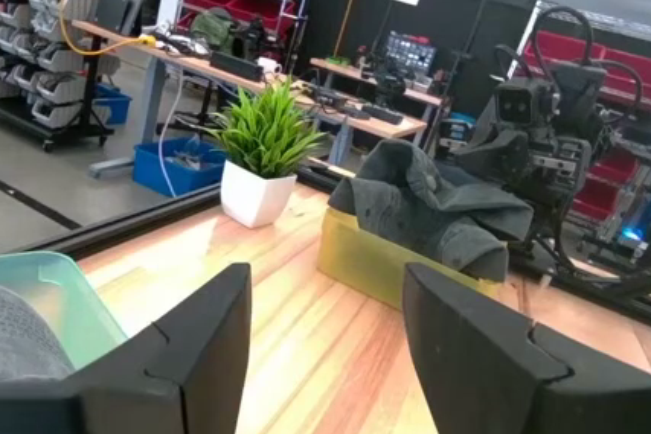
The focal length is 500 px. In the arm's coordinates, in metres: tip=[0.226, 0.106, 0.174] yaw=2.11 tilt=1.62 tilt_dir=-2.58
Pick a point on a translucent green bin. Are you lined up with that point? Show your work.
Translucent green bin: pixel (41, 274)
Where the gripper would land if it went straight down: below the image
Gap right in the image ≈ -0.133 m
Gap up in the image ≈ 0.179 m
Image right, in the arm's axes = (cos(yaw), sin(yaw)) = (cos(2.11), sin(2.11)) = (-0.513, 0.858)
Image up, in the arm's axes = (-sin(yaw), cos(yaw)) = (-0.858, -0.513)
Move = gap right × image right + gap up × image up = -0.133 × (-0.513, 0.858) + 0.179 × (-0.858, -0.513) = (-0.085, -0.206) m
New position = tip + move = (0.226, 0.106) + (-0.085, -0.206) = (0.141, -0.100) m
Length of the move = √((-0.085)² + (-0.206)²) = 0.223 m
Lined up (within 0.02 m)? 0.223 ≥ 0.02, so no
